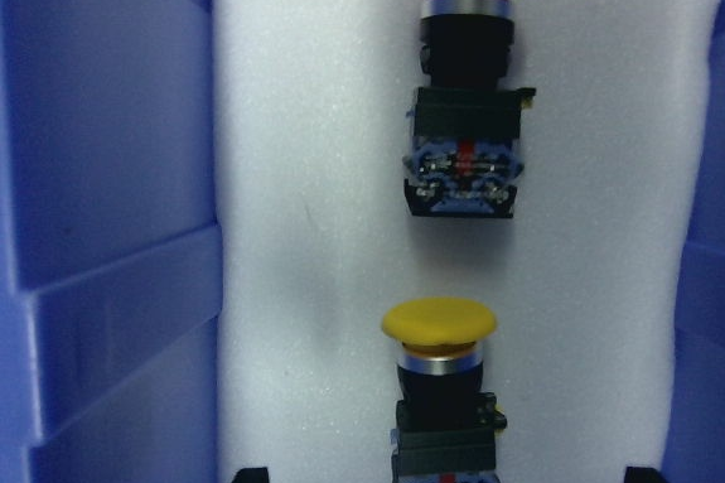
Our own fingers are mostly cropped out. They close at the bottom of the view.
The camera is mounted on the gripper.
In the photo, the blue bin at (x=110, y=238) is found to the left of the gripper.
